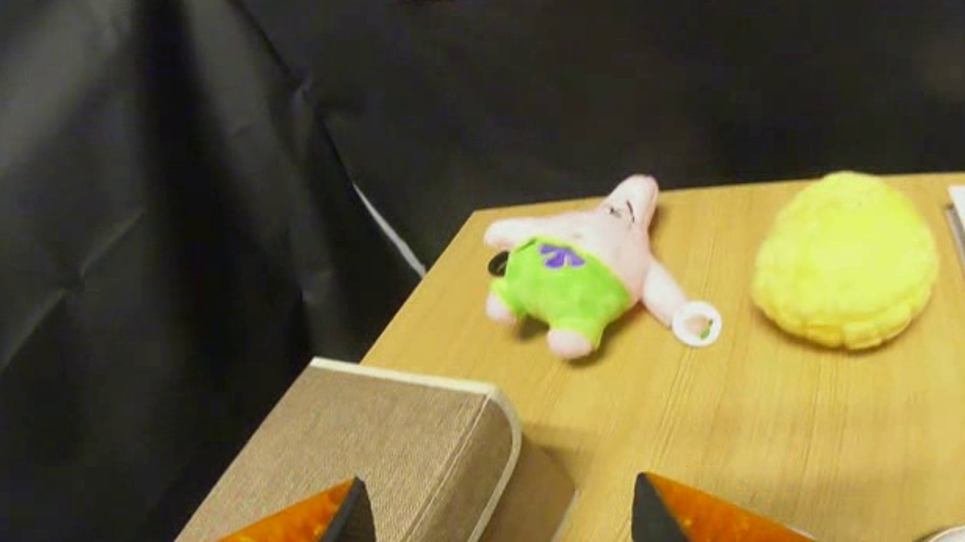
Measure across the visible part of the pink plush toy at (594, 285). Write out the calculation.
Actual size ≈ 19.0 cm
Endpoints: (493, 319), (661, 263)
Size in pixels = √((661 - 493)² + (319 - 263)²) = 177 px
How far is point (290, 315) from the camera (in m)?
1.042
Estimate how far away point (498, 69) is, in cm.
81.8
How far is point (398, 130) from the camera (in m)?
1.020
